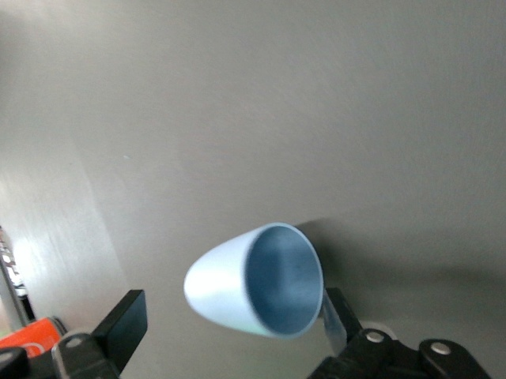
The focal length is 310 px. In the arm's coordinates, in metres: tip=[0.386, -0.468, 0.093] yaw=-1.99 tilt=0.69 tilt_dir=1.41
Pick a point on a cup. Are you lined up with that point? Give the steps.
Cup: pixel (257, 284)
Spot straight below the gripper: (312, 252)
Gap right in the image ≈ -0.039 m
Gap up in the image ≈ -0.031 m
Image right, in the arm's axes = (cos(yaw), sin(yaw)) = (cos(-1.99), sin(-1.99)) = (-0.407, -0.913)
Image up, in the arm's axes = (-sin(yaw), cos(yaw)) = (0.913, -0.407)
Move = gap right * image right + gap up * image up = -0.039 * (-0.407, -0.913) + (-0.031) * (0.913, -0.407) = (-0.012, 0.048) m
Goal = tip + move = (0.386, -0.468) + (-0.012, 0.048) = (0.374, -0.420) m
Length of the move = sqrt((-0.012)^2 + 0.048^2) = 0.049 m
Lined up (within 0.02 m)? 0.049 >= 0.02, so no
